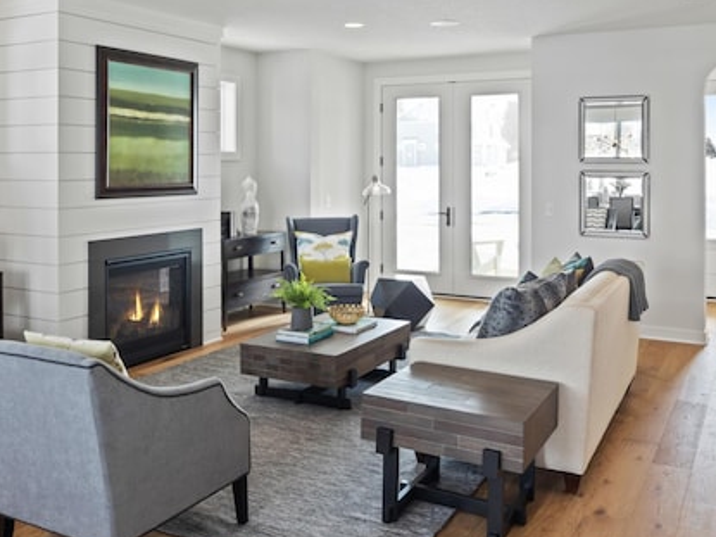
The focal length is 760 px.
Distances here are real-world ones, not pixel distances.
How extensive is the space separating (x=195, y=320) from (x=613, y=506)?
144 inches

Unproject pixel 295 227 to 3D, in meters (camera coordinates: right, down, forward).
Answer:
(-0.58, -0.39, 7.01)

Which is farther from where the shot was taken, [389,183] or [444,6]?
[389,183]

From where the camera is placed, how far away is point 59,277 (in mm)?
4845

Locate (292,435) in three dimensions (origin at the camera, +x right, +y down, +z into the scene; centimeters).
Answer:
(-34, 87, 399)

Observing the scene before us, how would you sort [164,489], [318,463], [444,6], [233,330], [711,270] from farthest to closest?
[711,270], [233,330], [444,6], [318,463], [164,489]

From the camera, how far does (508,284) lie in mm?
7922

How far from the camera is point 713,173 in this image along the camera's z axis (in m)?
7.89

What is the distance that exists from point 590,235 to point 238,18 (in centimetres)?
341

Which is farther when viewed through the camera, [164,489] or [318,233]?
[318,233]

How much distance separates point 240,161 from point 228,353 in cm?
246

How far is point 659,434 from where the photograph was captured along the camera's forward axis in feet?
13.4

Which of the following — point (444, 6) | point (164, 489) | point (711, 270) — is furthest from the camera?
point (711, 270)

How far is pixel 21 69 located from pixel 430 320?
4.04 m

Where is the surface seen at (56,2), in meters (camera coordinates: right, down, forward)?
(-1.90, -1.67, 4.68)

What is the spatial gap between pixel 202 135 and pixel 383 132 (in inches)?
115

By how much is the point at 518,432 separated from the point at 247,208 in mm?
4798

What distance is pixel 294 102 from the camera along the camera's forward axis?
7.52m

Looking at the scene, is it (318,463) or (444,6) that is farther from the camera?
(444,6)

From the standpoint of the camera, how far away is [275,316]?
7222 mm

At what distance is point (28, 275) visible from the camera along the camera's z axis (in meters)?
4.96

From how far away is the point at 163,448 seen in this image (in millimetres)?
2524

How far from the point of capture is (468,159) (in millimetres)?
8027
